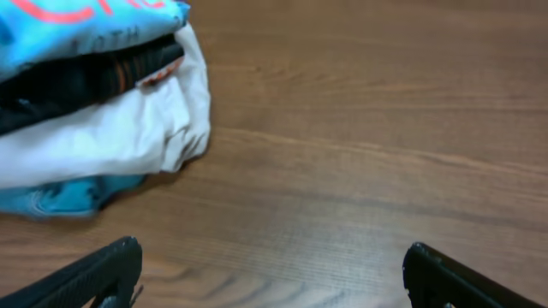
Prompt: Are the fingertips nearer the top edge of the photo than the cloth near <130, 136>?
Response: no

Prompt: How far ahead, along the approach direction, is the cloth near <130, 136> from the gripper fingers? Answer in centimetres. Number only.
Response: 15.2

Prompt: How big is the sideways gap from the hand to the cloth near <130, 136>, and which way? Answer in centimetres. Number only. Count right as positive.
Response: -12.5

